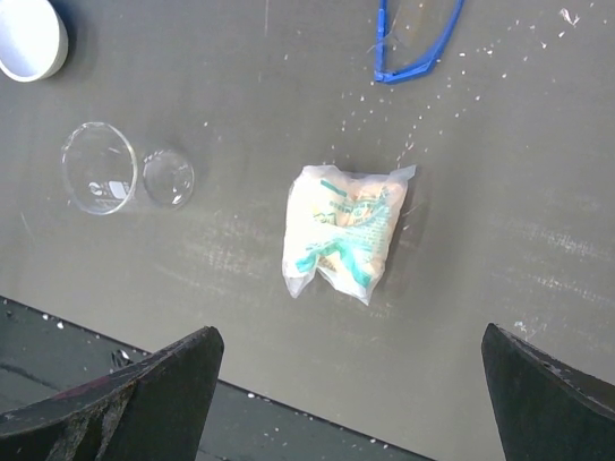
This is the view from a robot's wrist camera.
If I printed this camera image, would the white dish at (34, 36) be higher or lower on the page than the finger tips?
higher
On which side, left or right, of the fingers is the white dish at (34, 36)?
left
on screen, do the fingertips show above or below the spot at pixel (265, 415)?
above
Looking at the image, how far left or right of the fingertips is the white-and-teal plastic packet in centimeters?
left 0.8 cm
